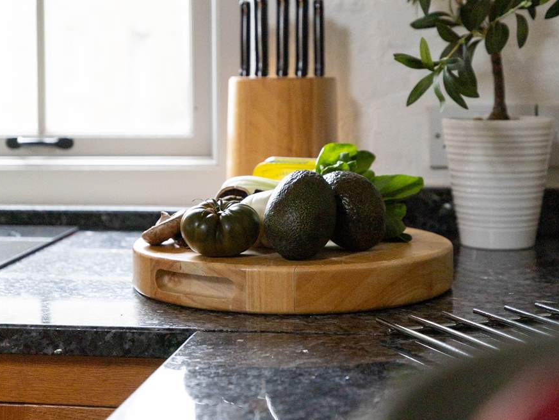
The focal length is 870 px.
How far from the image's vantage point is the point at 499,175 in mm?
1369

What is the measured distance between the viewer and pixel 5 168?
1.72m

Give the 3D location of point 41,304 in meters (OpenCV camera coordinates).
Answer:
(-0.29, 0.12, 1.08)

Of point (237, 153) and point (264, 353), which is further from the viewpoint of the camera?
point (237, 153)

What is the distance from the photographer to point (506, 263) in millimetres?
1311

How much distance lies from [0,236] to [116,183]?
25 centimetres

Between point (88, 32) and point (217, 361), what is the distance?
1136mm

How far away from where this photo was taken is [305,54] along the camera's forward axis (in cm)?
148

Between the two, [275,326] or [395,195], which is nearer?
[275,326]

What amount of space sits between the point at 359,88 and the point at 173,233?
0.58 metres

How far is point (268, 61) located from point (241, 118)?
12 centimetres

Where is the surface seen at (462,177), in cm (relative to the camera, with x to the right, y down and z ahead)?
(30, -5, 140)

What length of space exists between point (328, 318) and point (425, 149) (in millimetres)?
660

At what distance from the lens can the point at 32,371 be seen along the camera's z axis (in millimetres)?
1020

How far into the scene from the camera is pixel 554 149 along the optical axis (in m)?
1.53

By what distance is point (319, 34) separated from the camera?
152 centimetres

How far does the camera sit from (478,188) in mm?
1388

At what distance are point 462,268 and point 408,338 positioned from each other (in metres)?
0.39

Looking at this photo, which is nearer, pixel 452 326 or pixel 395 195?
pixel 452 326

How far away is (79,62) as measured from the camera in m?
1.80

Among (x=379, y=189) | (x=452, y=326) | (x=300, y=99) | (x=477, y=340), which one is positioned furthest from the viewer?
(x=300, y=99)

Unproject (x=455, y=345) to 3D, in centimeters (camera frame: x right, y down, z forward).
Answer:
(18, 14, 86)

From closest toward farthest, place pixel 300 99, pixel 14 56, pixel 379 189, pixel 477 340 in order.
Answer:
1. pixel 477 340
2. pixel 379 189
3. pixel 300 99
4. pixel 14 56
